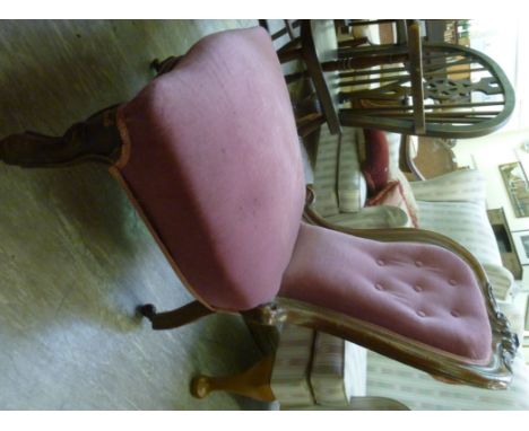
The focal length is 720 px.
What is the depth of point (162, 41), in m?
2.068
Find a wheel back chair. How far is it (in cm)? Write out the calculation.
Pixel: (402, 84)
Opposite edges: (280, 56), (513, 106)
Span in pixels = sqrt((513 - 280)**2 + (106 - 56)**2) = 238 px
Actual span ~ 72.0 cm
Depth = focal length * actual span / span in pixels = 720 * 72.0 / 238 = 217.8 cm
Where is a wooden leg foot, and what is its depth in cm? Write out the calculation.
Pixel: (240, 383)
Opposite edges: (191, 388), (270, 377)
Span in pixels = sqrt((270 - 191)**2 + (388 - 377)**2) = 80 px
Actual span ~ 21.3 cm
Depth = focal length * actual span / span in pixels = 720 * 21.3 / 80 = 191.7 cm
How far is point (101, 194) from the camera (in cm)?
174.9
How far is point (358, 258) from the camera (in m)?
1.693
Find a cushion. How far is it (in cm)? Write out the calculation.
Pixel: (218, 167)
Opposite edges: (207, 36), (230, 309)
Span in pixels = sqrt((230 - 207)**2 + (309 - 36)**2) = 274 px
Actual span ~ 49.9 cm
Depth = focal length * actual span / span in pixels = 720 * 49.9 / 274 = 131.1 cm
